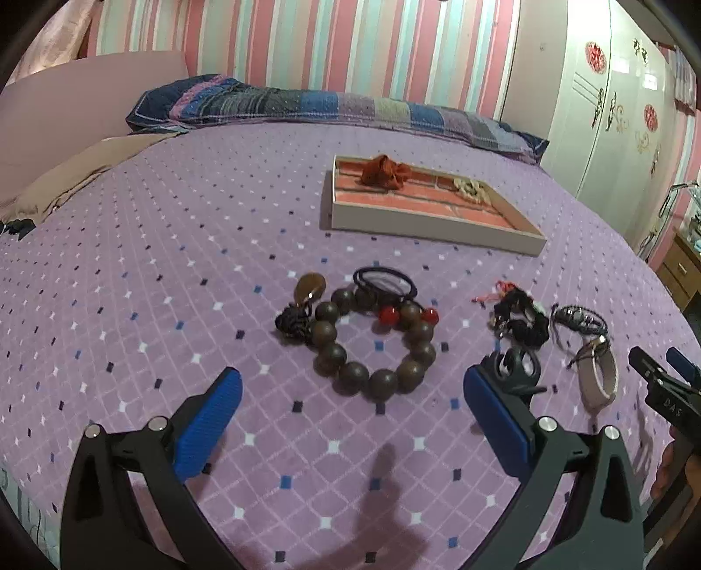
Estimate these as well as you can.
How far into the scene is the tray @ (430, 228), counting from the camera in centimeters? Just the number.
31.7
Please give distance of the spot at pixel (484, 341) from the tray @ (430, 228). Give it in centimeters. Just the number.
16.2
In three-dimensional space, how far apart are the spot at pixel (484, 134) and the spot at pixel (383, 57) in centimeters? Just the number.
84.8
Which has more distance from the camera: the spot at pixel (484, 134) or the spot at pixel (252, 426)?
spot at pixel (484, 134)
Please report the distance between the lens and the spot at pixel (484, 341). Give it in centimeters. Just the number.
20.8
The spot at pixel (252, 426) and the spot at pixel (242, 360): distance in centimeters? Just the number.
4.9
